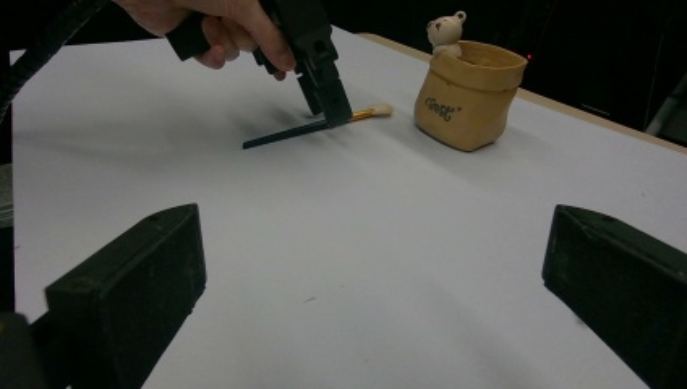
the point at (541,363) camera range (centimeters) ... 16
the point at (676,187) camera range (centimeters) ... 29
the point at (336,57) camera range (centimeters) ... 26
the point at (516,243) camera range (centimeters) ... 22
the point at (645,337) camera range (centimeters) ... 7
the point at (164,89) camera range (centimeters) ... 39
